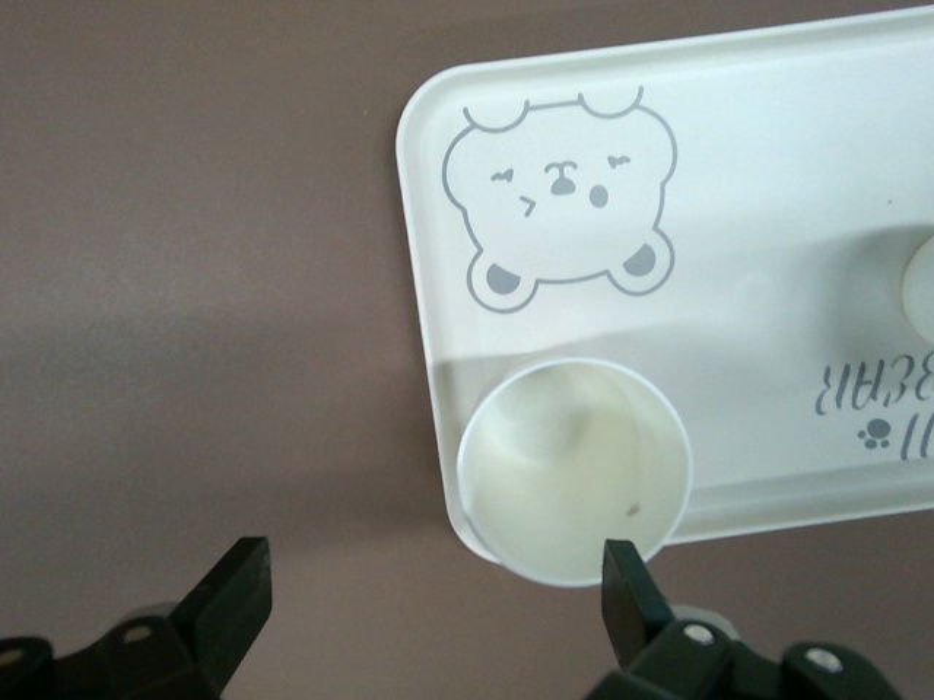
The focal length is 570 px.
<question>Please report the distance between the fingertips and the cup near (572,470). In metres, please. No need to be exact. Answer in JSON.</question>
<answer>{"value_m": 0.12}</answer>
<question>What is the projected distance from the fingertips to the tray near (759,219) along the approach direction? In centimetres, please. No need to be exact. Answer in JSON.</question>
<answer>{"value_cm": 10}</answer>
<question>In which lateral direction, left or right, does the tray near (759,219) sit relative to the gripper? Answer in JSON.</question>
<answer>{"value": "right"}</answer>
